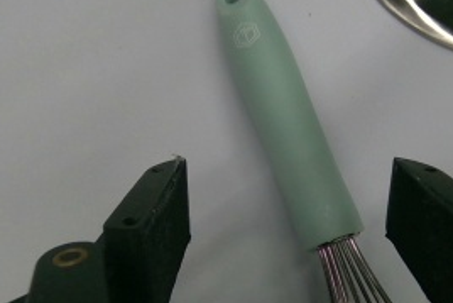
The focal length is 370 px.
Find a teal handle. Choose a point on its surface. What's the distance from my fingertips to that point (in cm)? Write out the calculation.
Where the fingertips would meet: at (283, 185), depth ≈ 11.2 cm
Teal handle: at (261, 60), depth ≈ 13.8 cm
Ahead = object depth − fingertip depth = 13.8 − 11.2 = 2.6 cm
Right of the fingertips ≈ -0.6 cm
Down from the fingertips ≈ -4.6 cm
Distance = √(ahead² + right² + down²) = √(2.6² + (-0.6)² + (-4.6)²) = 5.3 cm
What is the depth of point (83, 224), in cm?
14.2
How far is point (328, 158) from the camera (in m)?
0.127
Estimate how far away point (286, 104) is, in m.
0.132
